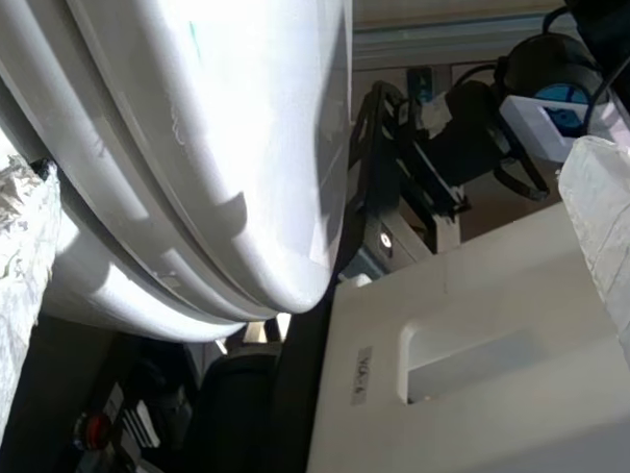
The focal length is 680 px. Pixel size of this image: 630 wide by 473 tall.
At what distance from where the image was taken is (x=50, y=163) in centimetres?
12.9

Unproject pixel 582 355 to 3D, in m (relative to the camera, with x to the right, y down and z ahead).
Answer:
(0.116, 0.052, 0.311)

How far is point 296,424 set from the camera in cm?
40.8

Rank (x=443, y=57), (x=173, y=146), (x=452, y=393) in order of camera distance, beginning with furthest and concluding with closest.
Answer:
(x=443, y=57)
(x=452, y=393)
(x=173, y=146)

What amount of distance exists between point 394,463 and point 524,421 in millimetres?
66

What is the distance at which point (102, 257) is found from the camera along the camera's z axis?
0.530 ft

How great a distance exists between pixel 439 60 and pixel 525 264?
3.272ft

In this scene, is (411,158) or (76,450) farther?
(411,158)

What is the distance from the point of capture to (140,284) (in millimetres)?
176

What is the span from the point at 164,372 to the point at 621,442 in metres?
0.478

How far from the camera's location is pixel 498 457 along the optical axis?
0.995 feet

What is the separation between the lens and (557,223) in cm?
38.8

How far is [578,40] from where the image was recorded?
1.981ft

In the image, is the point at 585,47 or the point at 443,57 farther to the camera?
the point at 443,57

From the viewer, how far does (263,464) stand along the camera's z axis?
406 millimetres

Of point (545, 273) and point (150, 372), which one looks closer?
point (545, 273)

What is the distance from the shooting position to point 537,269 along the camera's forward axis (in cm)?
37.0

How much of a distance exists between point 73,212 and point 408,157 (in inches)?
20.15

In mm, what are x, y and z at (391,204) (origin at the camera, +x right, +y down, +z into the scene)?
(61, -26, 572)

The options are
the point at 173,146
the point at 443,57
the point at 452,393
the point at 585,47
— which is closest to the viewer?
the point at 173,146

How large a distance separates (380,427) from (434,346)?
0.056m

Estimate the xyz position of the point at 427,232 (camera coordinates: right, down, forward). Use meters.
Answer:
(0.103, -0.004, 0.651)

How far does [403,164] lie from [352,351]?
265 millimetres
